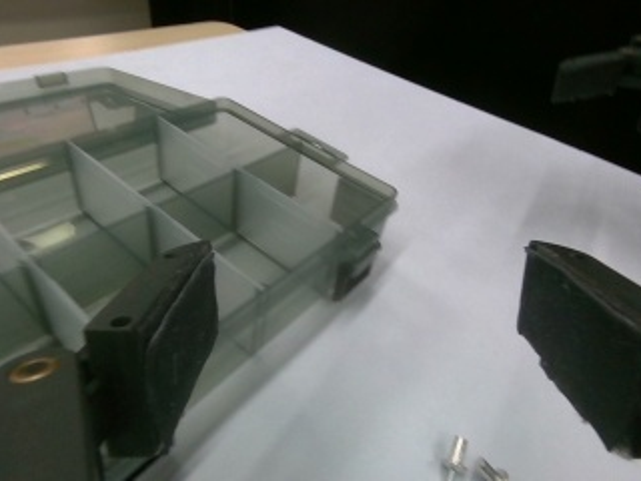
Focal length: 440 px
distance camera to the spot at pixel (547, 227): 0.294 m
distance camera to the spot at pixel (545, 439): 0.174 m
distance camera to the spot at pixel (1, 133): 0.263 m
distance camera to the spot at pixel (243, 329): 0.157 m
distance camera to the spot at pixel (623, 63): 0.252 m
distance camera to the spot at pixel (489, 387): 0.188 m
